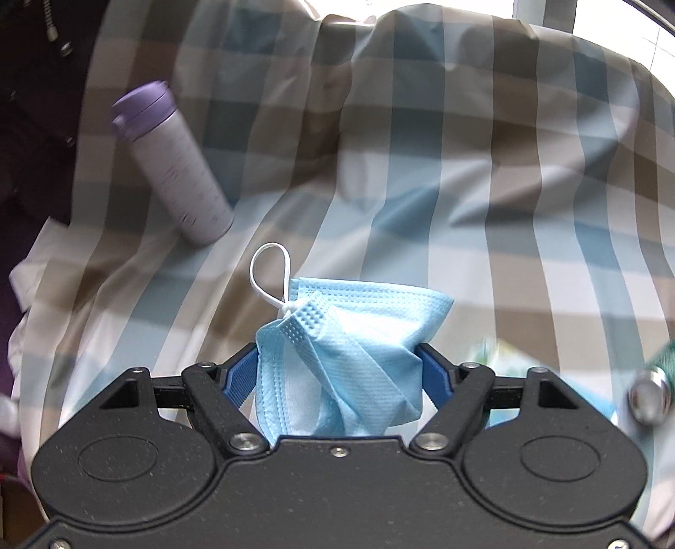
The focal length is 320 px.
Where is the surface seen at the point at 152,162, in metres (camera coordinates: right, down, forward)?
(-0.178, -0.107, 0.248)

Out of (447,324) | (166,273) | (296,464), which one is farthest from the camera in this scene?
(166,273)

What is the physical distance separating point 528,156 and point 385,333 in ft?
1.050

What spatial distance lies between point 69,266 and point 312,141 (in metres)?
0.336

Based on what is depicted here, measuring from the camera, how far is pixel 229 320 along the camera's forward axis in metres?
0.259

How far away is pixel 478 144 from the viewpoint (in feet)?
1.072

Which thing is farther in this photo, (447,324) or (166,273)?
(166,273)

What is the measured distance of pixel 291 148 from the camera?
13.33 inches

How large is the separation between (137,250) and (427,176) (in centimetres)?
35.9

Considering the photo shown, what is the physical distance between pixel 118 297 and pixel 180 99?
232mm

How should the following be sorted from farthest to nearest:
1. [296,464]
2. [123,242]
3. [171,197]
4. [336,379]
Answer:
[123,242]
[171,197]
[336,379]
[296,464]

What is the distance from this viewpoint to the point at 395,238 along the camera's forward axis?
29.1 cm

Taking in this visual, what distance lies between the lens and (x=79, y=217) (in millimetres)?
309

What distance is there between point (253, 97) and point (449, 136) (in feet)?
0.765

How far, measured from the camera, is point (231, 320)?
260 millimetres

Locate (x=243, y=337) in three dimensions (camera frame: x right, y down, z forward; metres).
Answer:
(-0.081, 0.052, 0.253)

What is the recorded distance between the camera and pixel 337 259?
281 millimetres

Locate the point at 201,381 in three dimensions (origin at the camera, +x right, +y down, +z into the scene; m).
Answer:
(-0.041, 0.031, 0.082)

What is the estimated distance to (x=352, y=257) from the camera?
281 millimetres

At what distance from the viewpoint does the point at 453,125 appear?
0.325 m

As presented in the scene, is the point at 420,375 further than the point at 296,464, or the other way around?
the point at 420,375

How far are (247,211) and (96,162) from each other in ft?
0.717
